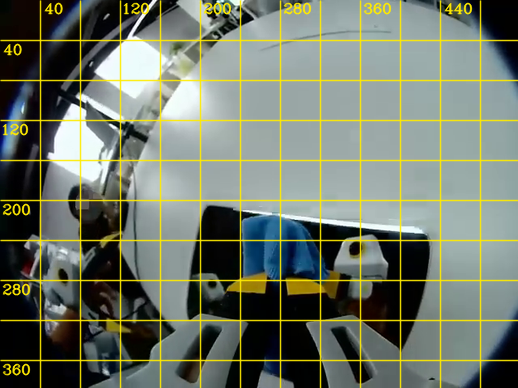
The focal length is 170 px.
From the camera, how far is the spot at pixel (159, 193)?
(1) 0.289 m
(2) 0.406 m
1

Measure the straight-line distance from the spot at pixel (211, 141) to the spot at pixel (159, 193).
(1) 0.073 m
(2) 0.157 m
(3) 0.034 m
2

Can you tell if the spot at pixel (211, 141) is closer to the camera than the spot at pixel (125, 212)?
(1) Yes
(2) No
1

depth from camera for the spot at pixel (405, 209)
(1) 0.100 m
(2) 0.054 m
1

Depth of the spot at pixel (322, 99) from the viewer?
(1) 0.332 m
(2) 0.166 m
2

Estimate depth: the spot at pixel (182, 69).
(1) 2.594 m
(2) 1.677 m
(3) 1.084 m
1

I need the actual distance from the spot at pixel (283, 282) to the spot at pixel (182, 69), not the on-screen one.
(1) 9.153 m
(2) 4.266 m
2

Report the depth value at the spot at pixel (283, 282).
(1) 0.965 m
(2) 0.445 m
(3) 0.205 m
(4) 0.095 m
4

